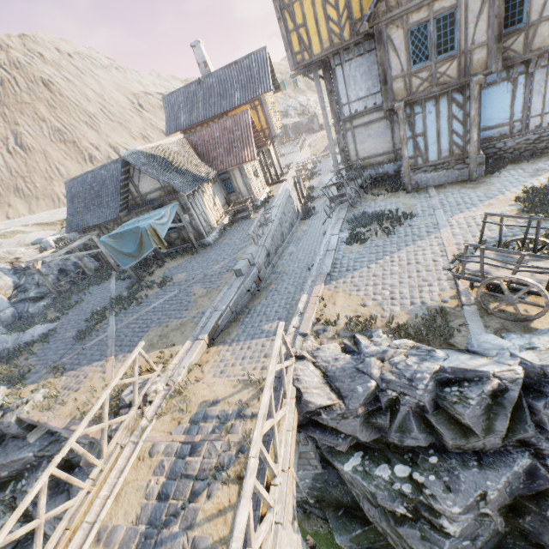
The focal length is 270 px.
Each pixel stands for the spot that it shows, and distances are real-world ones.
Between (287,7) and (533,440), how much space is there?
17.9 m

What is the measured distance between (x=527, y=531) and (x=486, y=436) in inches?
120

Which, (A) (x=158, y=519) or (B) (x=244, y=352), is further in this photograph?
(B) (x=244, y=352)

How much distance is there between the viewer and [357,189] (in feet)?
47.6

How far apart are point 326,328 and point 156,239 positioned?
1023cm

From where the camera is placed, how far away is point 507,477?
5.34 meters

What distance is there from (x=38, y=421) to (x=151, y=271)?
9.72 meters

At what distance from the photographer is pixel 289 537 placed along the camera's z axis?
517 centimetres

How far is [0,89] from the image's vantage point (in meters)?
68.6

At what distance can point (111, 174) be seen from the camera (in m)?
18.3

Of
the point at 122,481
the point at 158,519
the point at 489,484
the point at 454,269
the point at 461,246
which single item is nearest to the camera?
the point at 158,519

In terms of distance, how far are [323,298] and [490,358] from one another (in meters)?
4.43

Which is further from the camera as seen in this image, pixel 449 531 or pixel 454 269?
pixel 454 269

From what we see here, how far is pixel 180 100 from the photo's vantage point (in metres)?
24.1

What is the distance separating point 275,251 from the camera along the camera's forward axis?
53.3ft

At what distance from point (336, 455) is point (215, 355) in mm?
4419

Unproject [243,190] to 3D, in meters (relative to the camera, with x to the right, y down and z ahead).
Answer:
(-2.36, -6.29, 20.66)

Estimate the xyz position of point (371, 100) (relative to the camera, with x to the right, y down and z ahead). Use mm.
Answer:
(5015, -9027, 14266)

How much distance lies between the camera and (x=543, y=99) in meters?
11.5

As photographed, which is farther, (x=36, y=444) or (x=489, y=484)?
(x=36, y=444)

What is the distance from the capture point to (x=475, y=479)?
5555 millimetres

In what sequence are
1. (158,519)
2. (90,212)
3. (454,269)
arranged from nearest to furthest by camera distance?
(158,519) → (454,269) → (90,212)

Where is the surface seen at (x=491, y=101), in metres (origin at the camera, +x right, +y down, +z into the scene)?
(9.59, -7.65, 12.15)
